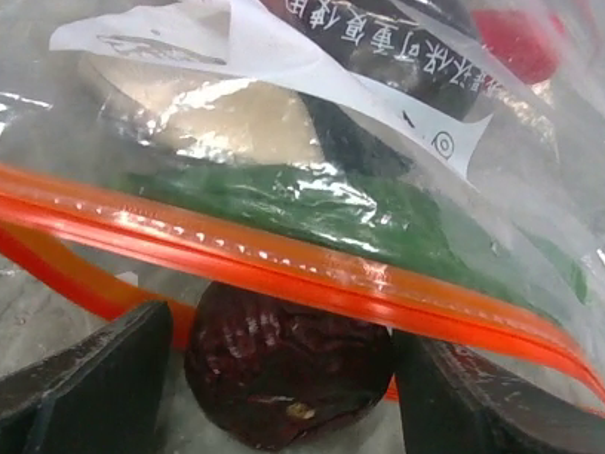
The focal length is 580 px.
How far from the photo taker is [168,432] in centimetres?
14.7

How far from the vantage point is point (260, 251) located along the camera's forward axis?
10.7cm

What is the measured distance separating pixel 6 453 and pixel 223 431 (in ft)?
0.292

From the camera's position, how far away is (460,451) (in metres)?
0.089

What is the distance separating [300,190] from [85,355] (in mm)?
56

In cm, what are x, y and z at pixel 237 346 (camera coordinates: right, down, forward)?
(-1.4, 2.7, 12.9)

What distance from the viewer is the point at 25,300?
148 mm

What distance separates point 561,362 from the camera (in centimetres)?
12.6

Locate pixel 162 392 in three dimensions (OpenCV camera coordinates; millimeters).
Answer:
(-37, 44, 151)

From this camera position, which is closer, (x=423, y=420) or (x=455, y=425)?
(x=455, y=425)

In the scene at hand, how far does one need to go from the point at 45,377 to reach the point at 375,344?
7.2cm

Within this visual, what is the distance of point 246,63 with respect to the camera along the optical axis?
0.133m

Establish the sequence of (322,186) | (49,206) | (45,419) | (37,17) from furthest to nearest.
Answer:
1. (37,17)
2. (322,186)
3. (49,206)
4. (45,419)

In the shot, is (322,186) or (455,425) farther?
(322,186)

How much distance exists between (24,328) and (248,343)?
6.1cm

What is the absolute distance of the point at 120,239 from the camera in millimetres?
105

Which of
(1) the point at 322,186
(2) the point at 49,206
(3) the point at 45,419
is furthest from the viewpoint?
(1) the point at 322,186

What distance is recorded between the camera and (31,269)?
148mm

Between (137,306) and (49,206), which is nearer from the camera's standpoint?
(49,206)

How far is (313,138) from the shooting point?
133 millimetres

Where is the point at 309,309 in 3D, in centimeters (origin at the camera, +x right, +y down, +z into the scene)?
(0.2, 1.8, 12.9)
